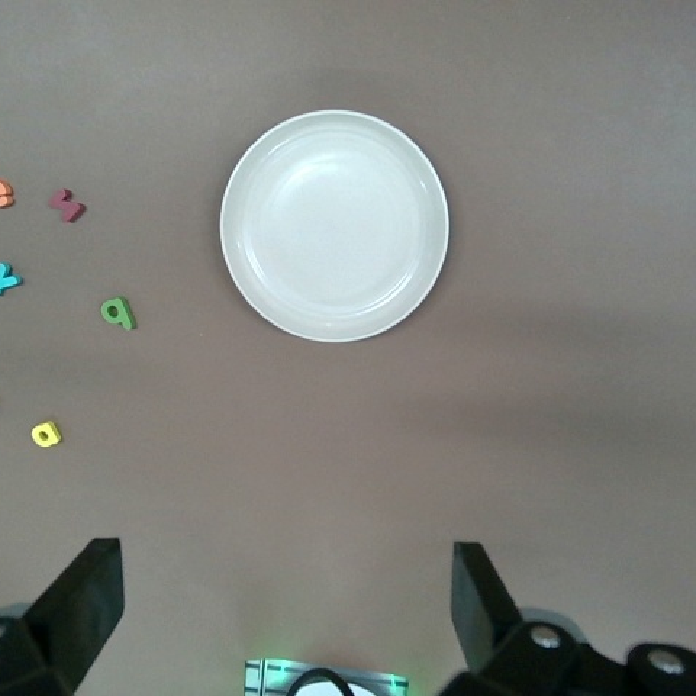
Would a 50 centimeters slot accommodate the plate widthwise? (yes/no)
Yes.
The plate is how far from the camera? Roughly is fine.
51 centimeters.
